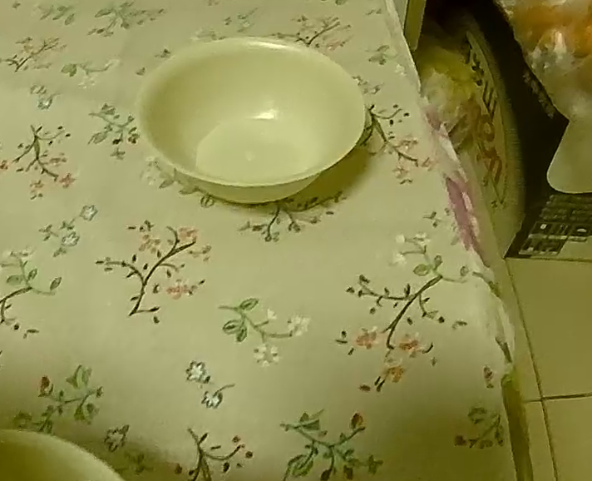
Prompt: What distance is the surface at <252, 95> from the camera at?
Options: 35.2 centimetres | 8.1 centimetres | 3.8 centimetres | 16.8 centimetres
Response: 35.2 centimetres

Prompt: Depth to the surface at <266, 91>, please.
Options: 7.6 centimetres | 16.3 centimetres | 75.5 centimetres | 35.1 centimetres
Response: 35.1 centimetres

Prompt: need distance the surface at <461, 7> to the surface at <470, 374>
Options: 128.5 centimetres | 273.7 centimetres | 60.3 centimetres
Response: 60.3 centimetres

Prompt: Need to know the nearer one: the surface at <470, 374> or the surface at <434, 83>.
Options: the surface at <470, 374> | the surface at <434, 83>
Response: the surface at <470, 374>

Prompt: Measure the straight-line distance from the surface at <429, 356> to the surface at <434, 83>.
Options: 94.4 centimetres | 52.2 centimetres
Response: 52.2 centimetres

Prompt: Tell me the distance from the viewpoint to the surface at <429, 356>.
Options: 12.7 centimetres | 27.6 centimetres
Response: 27.6 centimetres

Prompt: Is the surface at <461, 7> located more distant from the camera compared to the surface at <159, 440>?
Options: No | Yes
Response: Yes

